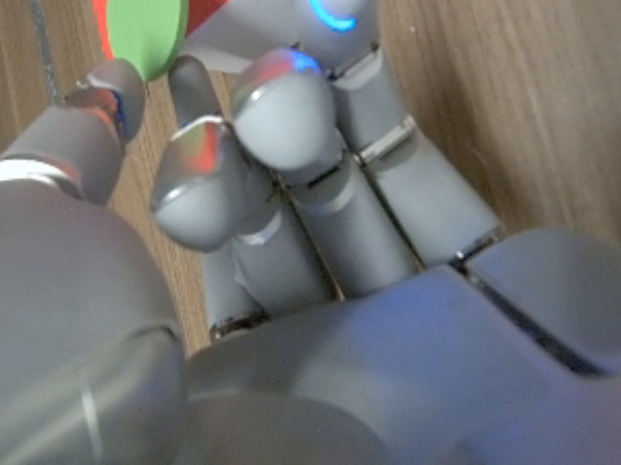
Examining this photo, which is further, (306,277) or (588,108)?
(588,108)

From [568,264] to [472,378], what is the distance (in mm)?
26

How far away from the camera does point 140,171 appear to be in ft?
0.982

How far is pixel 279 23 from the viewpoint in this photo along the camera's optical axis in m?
0.180

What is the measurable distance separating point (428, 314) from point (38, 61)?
42.7 centimetres

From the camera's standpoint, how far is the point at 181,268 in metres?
0.280

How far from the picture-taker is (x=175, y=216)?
0.239ft

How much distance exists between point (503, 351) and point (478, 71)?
0.122m

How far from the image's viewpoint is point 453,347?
0.071m

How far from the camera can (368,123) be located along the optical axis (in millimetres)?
94

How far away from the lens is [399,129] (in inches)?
3.84

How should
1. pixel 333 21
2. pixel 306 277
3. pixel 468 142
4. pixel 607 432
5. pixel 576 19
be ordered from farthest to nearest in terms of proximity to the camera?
pixel 468 142 → pixel 576 19 → pixel 306 277 → pixel 333 21 → pixel 607 432

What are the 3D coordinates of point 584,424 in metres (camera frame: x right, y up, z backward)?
(0.030, -0.019, -0.059)

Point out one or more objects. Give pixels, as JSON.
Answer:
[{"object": "flat green coin", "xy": [144, 1]}]

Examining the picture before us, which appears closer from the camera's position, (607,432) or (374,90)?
(607,432)

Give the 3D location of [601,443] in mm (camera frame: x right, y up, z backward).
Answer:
(30, -20, -57)

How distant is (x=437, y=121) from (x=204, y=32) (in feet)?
0.306

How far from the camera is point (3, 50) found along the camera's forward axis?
422 millimetres
